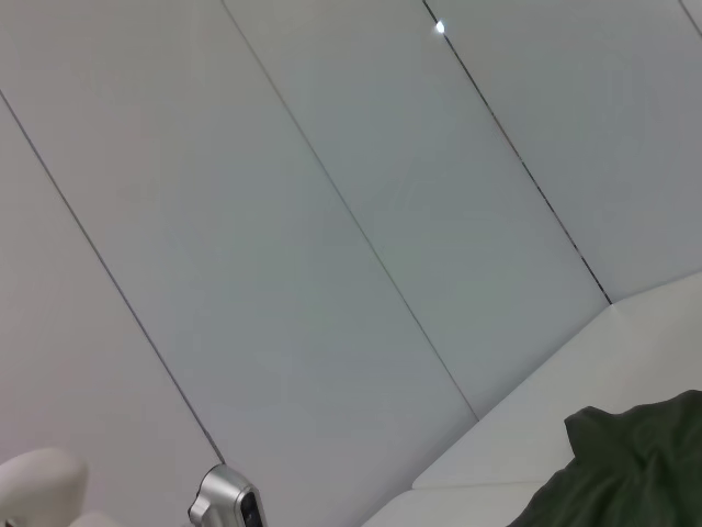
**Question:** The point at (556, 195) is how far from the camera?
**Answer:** about 1.257 m

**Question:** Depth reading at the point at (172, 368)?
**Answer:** about 0.903 m

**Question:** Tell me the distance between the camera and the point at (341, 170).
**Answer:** about 1.105 m

